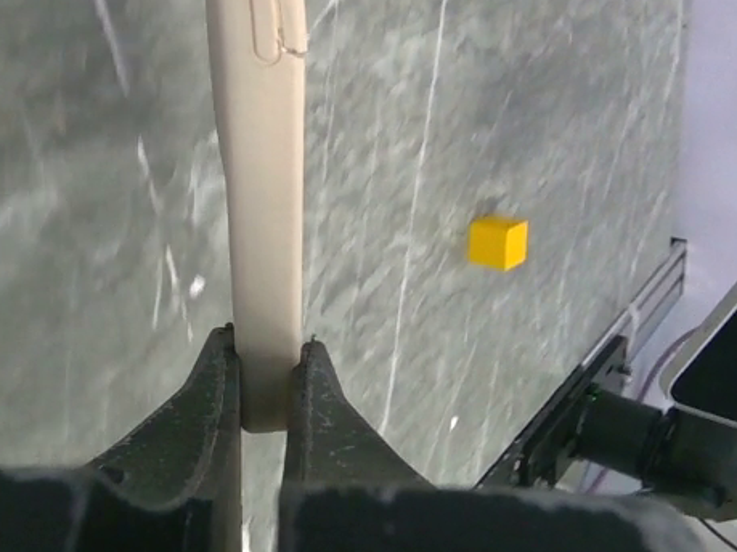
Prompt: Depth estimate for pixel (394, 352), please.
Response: Approximately 38.1 centimetres.

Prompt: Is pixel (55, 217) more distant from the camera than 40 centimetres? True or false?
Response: False.

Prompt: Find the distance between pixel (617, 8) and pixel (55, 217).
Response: Approximately 45.5 centimetres.

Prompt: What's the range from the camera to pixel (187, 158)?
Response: Approximately 24.5 centimetres.

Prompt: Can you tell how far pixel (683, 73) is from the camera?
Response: Approximately 67.8 centimetres.

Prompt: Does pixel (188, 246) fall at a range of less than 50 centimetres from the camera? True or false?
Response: True.

